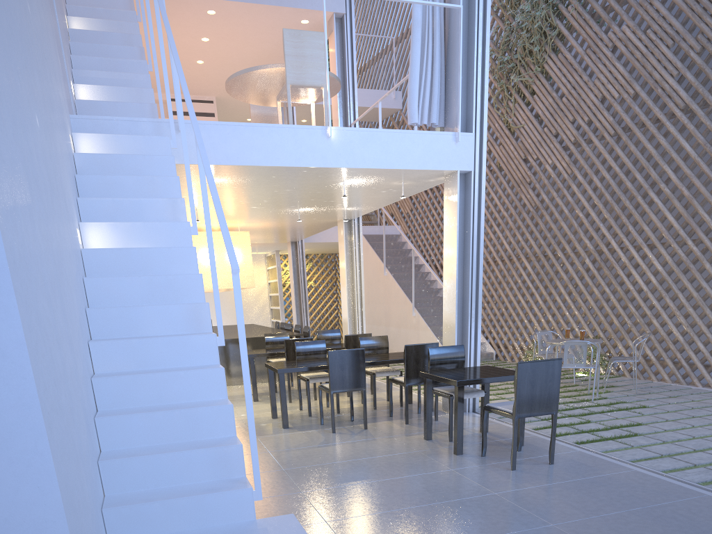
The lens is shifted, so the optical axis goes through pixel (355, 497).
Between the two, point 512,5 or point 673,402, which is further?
point 512,5

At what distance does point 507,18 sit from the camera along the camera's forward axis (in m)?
4.66

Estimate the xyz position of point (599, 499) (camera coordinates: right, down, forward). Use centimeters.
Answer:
(80, 1, 188)

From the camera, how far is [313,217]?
433cm

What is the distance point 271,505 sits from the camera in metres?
1.97

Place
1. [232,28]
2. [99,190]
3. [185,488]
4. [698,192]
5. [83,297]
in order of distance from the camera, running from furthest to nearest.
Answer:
[232,28], [698,192], [99,190], [83,297], [185,488]

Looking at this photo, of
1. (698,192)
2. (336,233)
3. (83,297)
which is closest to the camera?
(83,297)

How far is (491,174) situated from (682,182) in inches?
77.5

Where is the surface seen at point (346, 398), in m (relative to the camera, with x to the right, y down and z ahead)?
(-0.06, -0.67, 3.89)

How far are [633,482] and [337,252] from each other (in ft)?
23.5

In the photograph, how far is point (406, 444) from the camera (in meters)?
2.66

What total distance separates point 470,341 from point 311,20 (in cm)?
295

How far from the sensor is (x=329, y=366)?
9.26ft

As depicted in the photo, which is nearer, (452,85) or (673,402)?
(452,85)

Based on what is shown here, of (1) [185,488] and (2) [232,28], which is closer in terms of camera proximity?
(1) [185,488]

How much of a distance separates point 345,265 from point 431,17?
6.62 ft

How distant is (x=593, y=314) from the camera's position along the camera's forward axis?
451 centimetres

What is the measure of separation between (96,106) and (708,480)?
3110 mm

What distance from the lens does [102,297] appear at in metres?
1.83

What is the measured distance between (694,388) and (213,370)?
11.1 ft

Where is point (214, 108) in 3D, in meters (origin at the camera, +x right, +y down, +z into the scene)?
(-1.40, -3.86, 5.67)

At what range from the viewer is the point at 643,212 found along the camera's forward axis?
397cm

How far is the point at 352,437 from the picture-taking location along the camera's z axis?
2.85 meters
